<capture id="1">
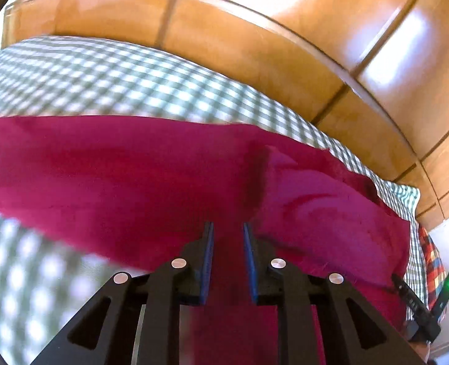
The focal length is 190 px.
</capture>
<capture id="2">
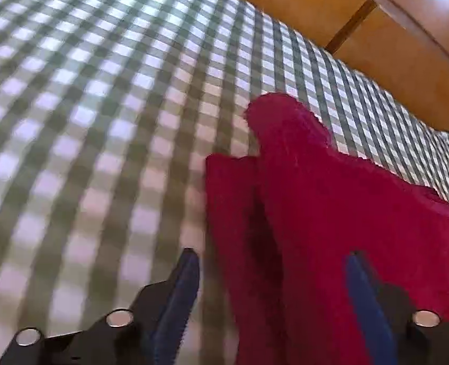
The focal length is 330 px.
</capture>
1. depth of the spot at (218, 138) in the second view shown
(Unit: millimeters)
247
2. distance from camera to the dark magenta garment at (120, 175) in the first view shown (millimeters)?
139
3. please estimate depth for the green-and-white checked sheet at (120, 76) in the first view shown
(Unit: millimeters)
204
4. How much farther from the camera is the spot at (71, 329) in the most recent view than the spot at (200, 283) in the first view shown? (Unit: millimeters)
57
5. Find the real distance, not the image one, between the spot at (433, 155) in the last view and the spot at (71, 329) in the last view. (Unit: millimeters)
573
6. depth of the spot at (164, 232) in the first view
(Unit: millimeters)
134
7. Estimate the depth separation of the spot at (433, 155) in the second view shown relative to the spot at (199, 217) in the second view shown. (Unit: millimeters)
286
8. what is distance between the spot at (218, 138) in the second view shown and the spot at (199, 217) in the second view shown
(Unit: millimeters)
75
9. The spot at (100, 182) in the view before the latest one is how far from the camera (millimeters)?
130
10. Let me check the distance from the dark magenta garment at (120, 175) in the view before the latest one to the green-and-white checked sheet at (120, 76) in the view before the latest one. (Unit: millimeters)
165
